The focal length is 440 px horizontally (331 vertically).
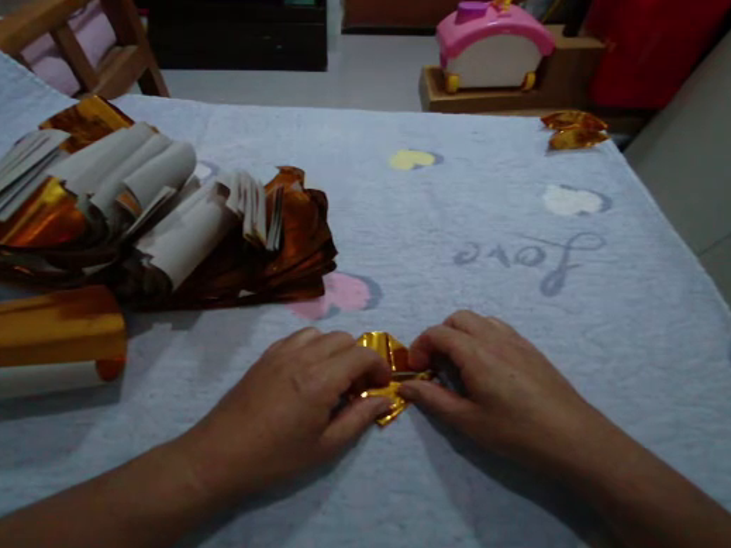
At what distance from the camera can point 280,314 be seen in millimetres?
346

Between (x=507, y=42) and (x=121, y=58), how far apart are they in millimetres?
792

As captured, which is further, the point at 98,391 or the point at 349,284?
the point at 349,284

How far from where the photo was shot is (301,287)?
34.8 cm

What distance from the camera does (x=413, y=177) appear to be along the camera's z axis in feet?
1.528

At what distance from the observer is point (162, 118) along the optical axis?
1.643ft

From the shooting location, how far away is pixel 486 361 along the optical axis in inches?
10.57

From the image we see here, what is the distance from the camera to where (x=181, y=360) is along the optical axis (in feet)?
1.044

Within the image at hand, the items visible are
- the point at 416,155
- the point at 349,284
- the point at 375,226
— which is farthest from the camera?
the point at 416,155

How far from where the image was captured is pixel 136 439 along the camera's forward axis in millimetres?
284

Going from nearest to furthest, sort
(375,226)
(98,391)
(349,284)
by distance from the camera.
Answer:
(98,391) → (349,284) → (375,226)

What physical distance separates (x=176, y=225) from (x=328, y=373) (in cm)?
15.9

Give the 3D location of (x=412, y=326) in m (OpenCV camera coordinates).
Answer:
(0.035, 0.052, 0.349)

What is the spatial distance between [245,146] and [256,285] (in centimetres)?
25.9

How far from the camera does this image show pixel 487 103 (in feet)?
3.287

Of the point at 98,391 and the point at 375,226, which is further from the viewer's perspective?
the point at 375,226

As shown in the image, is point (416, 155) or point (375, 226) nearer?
point (375, 226)

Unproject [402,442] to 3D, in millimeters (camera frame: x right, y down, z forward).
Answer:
(22, 138, 297)

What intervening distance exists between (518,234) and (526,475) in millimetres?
253

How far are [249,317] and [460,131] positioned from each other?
1.283ft

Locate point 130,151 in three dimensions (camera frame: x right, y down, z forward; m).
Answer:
(-0.166, -0.114, 0.289)

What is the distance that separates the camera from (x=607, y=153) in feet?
1.683

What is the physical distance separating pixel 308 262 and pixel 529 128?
0.389m
